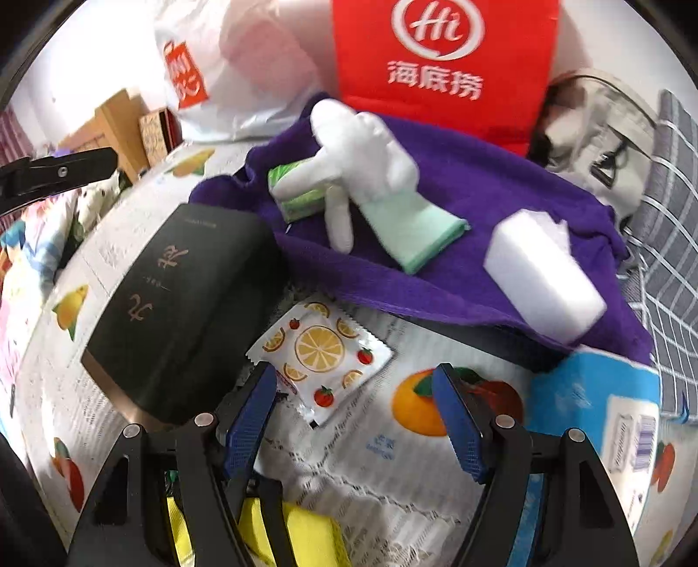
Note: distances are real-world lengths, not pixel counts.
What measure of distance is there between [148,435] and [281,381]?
90 mm

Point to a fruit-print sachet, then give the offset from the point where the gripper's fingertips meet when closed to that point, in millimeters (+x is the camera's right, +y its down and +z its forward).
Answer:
[321,353], offset (-21, -3, 25)

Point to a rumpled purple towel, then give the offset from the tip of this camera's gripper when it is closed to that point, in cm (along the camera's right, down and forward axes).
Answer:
(458, 244), offset (7.7, -7.5, 6.0)

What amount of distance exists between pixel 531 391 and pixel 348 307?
130 millimetres

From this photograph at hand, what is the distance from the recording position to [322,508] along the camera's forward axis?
11.0 centimetres

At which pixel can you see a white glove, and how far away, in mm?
(367, 175), 156 mm

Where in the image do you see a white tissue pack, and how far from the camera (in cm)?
(545, 279), 11.7 cm

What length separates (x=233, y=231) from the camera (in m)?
0.123

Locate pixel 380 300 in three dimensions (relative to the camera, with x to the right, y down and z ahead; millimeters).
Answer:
(13, 2, 136)

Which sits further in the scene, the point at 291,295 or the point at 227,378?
the point at 291,295

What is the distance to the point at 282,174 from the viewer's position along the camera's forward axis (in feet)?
0.662

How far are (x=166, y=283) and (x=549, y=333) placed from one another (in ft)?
0.677

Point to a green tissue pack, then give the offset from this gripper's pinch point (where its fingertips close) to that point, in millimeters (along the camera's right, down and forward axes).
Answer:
(299, 209), offset (-43, -103, 65)

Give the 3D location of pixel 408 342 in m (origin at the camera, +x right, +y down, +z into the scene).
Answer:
(0.032, 0.027, 0.157)

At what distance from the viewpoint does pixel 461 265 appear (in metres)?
0.180

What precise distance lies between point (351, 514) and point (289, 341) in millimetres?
108

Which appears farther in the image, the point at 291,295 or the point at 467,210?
the point at 467,210

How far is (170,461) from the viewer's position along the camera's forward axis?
5.7 cm

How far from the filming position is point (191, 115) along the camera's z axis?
0.816 feet

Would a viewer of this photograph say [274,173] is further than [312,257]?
Yes

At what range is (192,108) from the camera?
0.230 meters

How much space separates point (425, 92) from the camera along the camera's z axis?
0.693 ft
